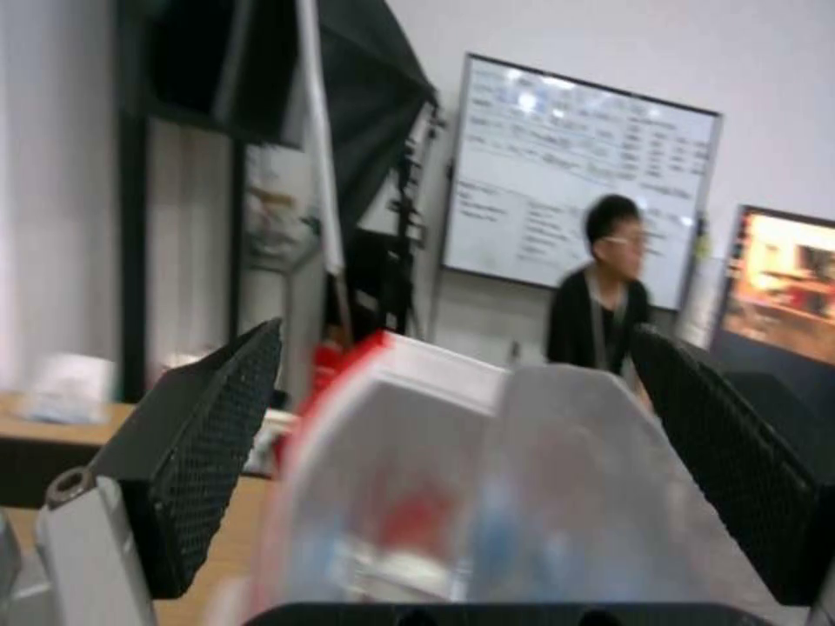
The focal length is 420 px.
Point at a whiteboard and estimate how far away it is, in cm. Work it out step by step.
Position in the image: (549, 142)
Edges: (456, 161), (698, 209)
Apparent span = sqrt((698 - 456)^2 + (209 - 161)^2) = 247 px
True span ≈ 146.1 cm
Depth = focal length * true span / apparent span = 420 * 146.1 / 247 = 248.4 cm
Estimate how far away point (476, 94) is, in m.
2.283
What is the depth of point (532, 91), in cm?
229.3
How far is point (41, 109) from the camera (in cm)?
61.2
